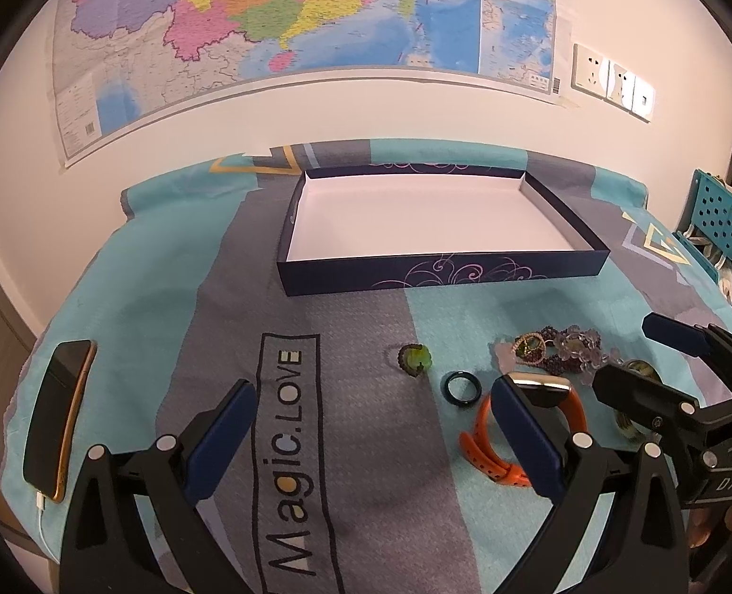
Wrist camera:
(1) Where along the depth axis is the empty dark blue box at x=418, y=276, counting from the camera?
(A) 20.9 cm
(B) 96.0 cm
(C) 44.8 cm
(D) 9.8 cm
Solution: (A) 20.9 cm
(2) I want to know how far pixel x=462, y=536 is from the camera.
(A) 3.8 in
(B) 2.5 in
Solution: (A) 3.8 in
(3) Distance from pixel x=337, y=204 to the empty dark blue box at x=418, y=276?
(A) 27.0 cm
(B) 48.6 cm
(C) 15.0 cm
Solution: (C) 15.0 cm
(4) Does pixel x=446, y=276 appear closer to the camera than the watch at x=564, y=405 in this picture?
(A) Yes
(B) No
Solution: (B) No
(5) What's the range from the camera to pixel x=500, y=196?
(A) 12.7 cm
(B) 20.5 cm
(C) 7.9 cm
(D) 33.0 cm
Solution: (D) 33.0 cm
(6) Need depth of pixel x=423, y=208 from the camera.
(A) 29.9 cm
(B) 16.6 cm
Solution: (A) 29.9 cm
